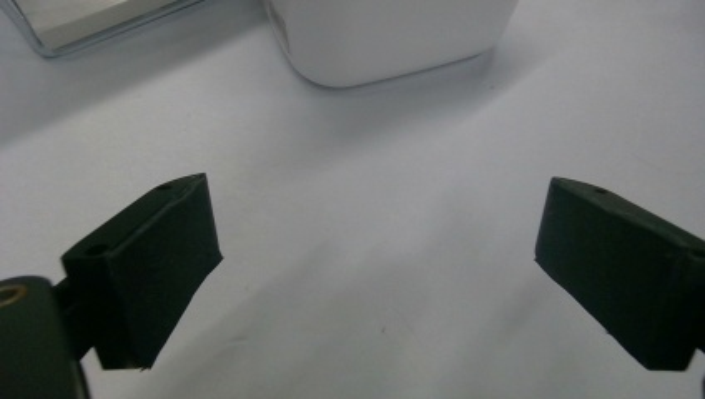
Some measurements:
Is the point at (391, 37) further away from the camera than point (122, 27)? Write 1 for yes and 0 for no. -> 0
Of point (386, 265) and point (12, 118), which one is farther from the camera? -> Of point (12, 118) and point (386, 265), the one with the larger depth is point (12, 118).
Taking 0.12 meters as the threshold, is point (433, 54) beyond it from the camera? Write 1 for yes and 0 for no. -> 1
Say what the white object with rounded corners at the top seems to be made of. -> Smooth plastic, it seems
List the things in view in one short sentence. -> Two dark gripper fingers, a white object with rounded corners, and a clear-edged item with something pale in it are in view.
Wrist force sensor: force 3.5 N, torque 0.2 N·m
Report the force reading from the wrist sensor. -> 3.5 N
Checking: how far is point (336, 331) from my camera right now? -> The distance between the lens and point (336, 331) is 0.119 meters.
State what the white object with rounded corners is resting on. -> On a white surface
